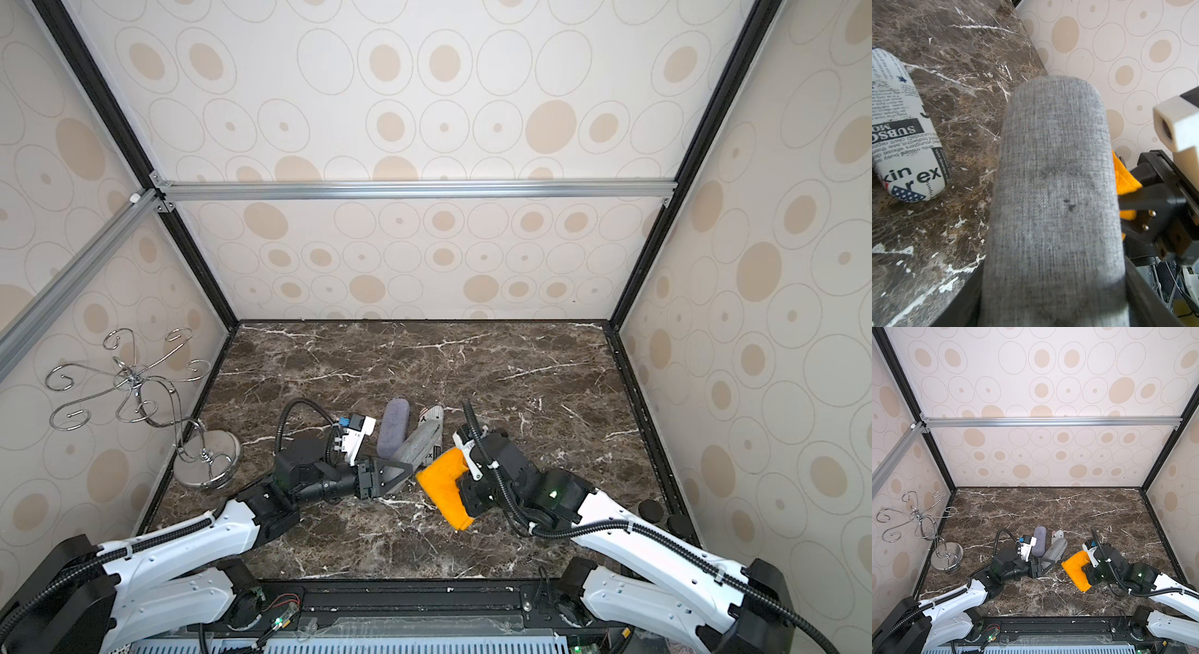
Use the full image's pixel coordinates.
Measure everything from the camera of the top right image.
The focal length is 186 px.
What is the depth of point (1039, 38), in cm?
69.7
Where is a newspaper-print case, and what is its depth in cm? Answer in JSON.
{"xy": [886, 118], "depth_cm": 17.3}
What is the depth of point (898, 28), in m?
0.255
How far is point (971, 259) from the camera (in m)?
0.219
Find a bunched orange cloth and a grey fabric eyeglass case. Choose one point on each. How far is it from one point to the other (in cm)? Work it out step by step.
Bunched orange cloth: at (1125, 180), depth ~ 17.2 cm
Grey fabric eyeglass case: at (1055, 196), depth ~ 7.9 cm
Difference across the image ~ 6.6 cm
Depth difference = 17.2 - 7.9 = 9.3 cm
Total distance = sqrt(difference across the image**2 + depth difference**2) = sqrt(6.6**2 + 9.3**2) = 11.4 cm
